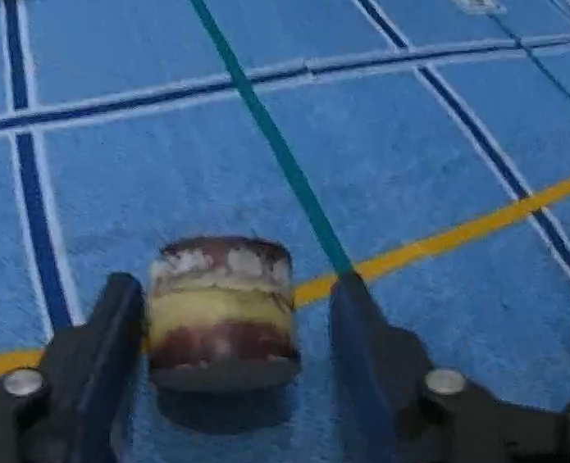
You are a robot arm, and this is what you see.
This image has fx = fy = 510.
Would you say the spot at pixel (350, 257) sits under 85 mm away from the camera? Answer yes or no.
no
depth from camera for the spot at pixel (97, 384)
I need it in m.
approx. 0.082 m
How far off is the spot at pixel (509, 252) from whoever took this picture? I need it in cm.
approx. 15.2 cm
